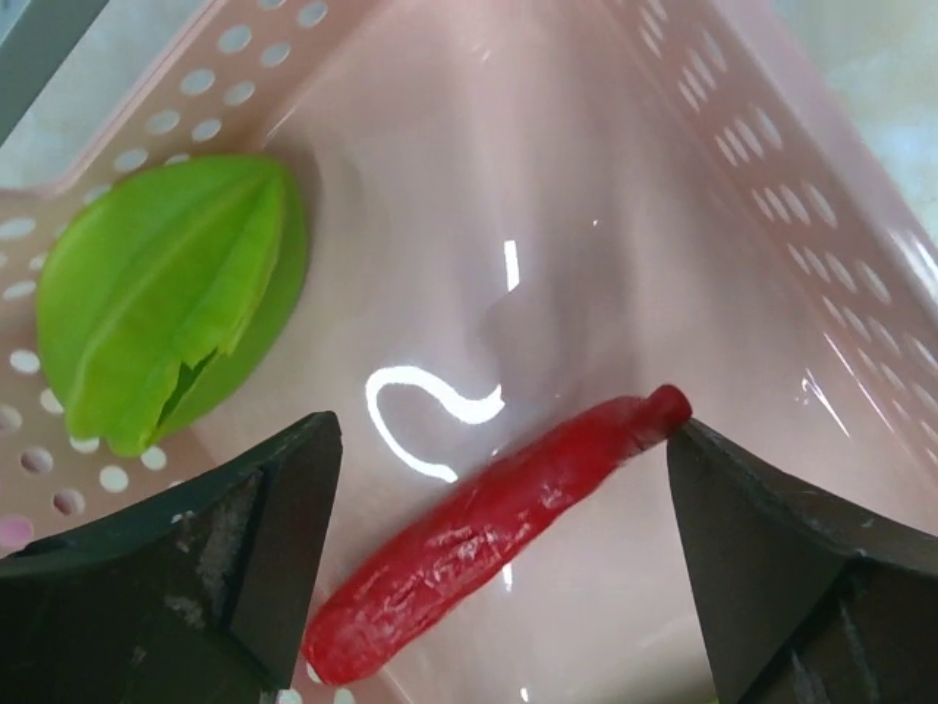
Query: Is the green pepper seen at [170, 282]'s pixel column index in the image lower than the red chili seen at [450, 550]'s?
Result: yes
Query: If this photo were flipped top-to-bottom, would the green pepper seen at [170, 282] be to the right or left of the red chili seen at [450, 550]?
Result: left
